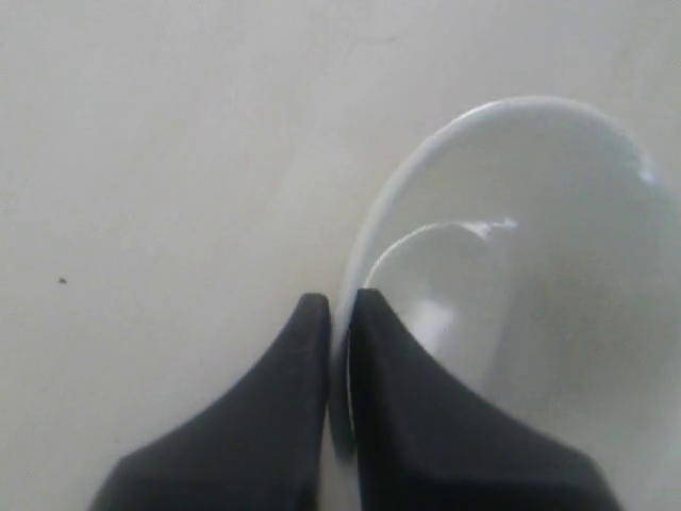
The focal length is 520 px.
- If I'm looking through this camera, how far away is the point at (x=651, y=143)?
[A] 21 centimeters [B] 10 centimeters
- A
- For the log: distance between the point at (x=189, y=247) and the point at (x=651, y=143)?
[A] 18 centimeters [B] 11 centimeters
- A
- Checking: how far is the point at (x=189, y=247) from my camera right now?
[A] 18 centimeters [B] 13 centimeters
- A
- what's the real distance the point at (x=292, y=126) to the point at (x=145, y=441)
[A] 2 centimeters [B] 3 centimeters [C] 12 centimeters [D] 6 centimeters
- C
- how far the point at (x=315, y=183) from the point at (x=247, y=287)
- 4 centimeters
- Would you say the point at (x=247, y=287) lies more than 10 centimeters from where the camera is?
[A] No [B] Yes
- B
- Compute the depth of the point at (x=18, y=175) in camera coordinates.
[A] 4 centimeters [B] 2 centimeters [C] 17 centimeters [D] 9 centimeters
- C
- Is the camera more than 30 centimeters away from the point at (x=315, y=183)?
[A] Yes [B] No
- B
